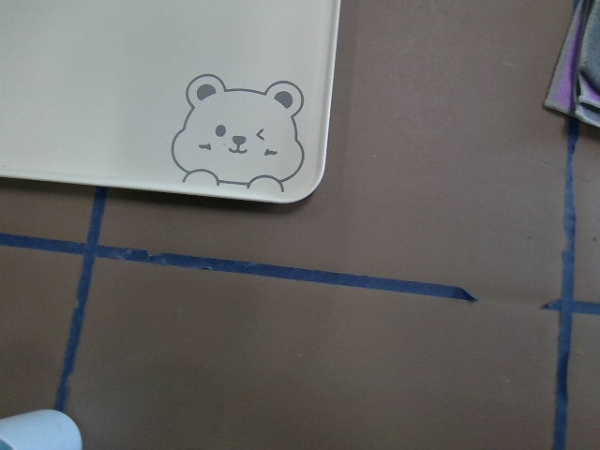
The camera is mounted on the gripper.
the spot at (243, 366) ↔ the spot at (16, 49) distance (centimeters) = 34.5
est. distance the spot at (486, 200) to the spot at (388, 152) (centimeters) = 9.2
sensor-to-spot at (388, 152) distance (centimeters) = 37.4
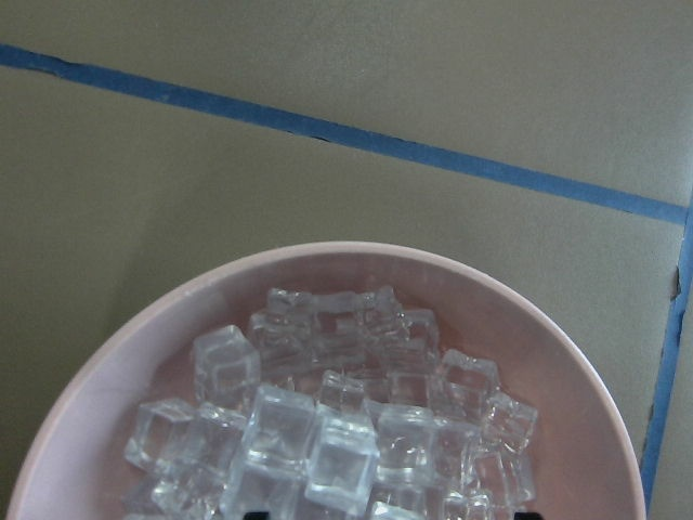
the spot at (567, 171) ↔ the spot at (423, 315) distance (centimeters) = 12.6
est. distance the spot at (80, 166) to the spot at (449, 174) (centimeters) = 18.2
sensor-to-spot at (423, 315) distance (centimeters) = 21.3
